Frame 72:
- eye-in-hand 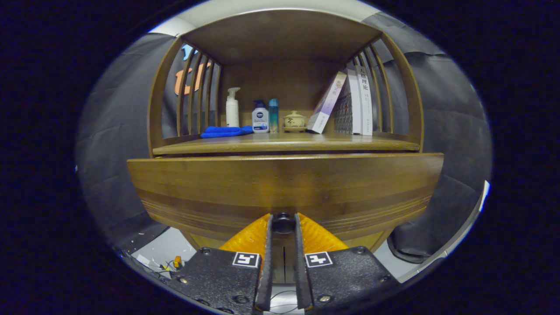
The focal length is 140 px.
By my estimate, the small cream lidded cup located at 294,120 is 17.3 in from the camera.
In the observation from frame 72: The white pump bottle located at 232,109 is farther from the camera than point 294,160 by 12.0 in.
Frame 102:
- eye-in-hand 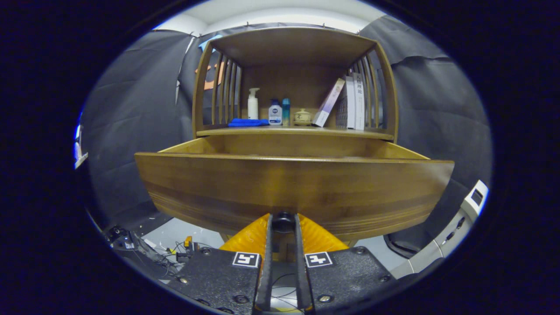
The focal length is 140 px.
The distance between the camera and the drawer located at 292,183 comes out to 5.5 in.
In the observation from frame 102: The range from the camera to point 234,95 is 21.4 in.
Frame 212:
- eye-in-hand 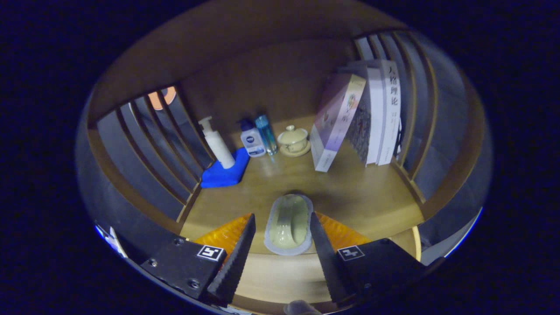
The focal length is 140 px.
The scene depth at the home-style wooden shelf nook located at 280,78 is 12.0 in.
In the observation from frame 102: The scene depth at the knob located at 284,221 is 5.0 in.
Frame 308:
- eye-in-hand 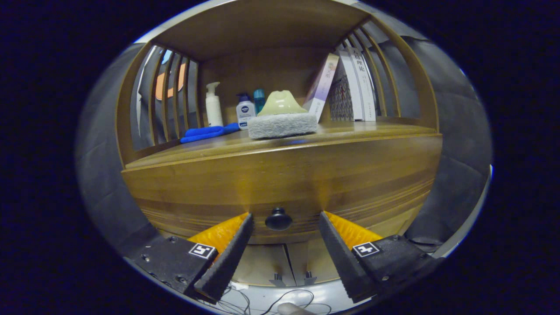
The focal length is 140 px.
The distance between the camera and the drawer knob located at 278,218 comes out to 4.9 in.
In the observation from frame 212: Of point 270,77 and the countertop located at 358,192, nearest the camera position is the countertop located at 358,192.
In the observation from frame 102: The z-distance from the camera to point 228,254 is 2.5 in.
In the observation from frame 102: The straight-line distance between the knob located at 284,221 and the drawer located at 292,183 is 1.8 in.
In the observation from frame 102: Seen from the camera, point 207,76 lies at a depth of 32.9 in.
